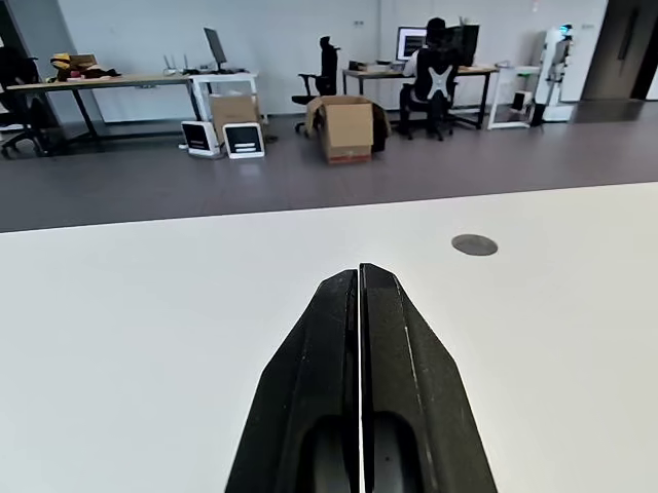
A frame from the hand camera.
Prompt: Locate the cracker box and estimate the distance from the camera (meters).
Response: No cracker box in view

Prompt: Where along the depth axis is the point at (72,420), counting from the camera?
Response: 0.218 m

